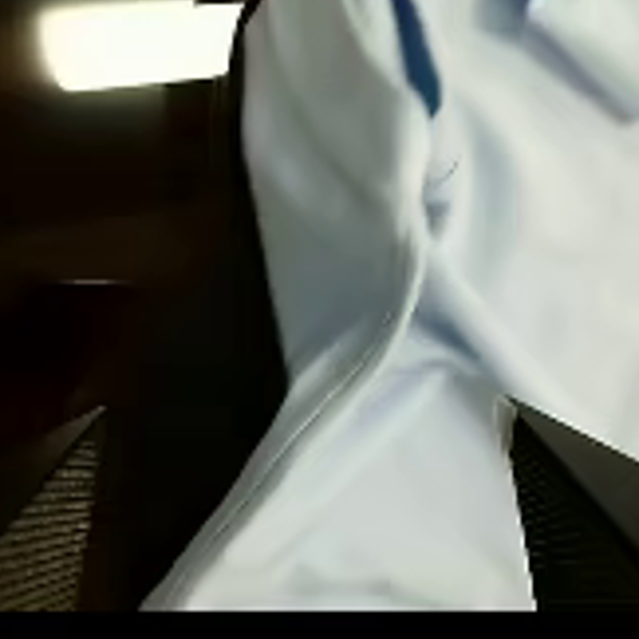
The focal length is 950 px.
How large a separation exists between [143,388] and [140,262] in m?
0.033

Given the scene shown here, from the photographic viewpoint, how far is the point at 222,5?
0.243 meters

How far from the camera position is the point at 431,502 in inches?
11.38

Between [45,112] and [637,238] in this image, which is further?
[637,238]

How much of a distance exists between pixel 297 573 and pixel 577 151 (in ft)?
0.515

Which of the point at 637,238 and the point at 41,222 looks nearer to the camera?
the point at 41,222

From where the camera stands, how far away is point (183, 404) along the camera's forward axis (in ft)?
0.825

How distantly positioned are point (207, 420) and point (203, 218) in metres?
0.054

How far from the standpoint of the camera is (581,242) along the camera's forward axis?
1.011 feet

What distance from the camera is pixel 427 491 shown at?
0.288 metres

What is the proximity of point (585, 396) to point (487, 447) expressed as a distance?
45 millimetres

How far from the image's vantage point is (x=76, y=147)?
233 millimetres

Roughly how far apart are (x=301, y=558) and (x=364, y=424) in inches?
1.65

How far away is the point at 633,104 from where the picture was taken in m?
0.307

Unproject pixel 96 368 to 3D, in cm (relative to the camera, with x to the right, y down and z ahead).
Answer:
(-5.7, 1.3, 24.0)

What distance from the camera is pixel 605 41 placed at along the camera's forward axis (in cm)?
29.4

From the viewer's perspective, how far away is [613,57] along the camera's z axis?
29.7cm

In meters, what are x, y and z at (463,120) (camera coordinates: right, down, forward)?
(0.042, -0.059, 0.278)

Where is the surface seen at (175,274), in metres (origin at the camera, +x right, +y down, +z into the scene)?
(-0.038, -0.012, 0.246)

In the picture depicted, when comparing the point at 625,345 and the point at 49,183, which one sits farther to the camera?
the point at 625,345
